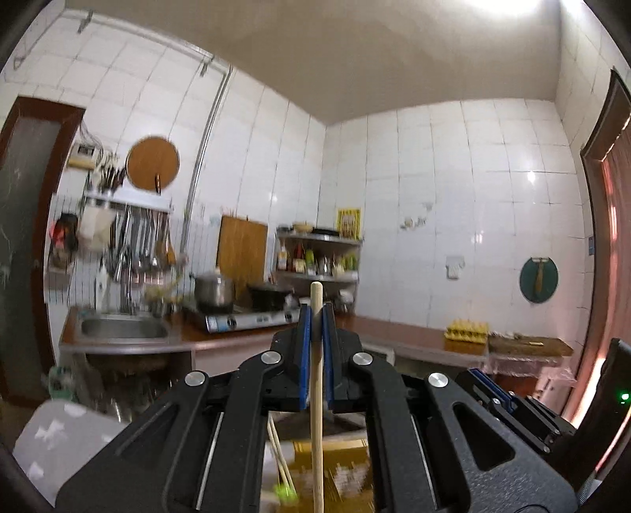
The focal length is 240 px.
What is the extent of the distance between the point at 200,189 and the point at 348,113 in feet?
5.561

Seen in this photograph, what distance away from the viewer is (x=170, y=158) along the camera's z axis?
1272mm

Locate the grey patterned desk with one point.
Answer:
(59, 438)

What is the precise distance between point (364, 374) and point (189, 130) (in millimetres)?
1792

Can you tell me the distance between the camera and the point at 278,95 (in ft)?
6.464

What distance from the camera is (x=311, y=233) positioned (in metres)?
1.976

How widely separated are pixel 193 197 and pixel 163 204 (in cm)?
24.0

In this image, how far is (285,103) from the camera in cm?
205.5

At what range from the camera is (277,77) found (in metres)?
1.716

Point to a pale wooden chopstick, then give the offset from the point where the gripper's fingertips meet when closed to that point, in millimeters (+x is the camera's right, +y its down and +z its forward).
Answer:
(316,403), offset (1, 36, -33)

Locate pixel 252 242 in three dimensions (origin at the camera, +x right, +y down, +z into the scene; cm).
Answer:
(-48.4, -7.4, 184.0)

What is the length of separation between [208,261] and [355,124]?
6.498 feet

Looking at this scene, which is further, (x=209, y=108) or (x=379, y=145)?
(x=379, y=145)

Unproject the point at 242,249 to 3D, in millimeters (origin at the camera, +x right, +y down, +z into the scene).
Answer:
(-541, -19, 1763)

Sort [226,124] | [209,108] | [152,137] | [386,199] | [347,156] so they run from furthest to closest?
[347,156]
[386,199]
[226,124]
[209,108]
[152,137]

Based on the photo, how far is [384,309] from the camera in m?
1.928

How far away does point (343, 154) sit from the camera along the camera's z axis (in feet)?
7.797

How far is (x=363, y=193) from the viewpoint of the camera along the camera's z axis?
85.97 inches

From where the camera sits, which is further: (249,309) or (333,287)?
(333,287)
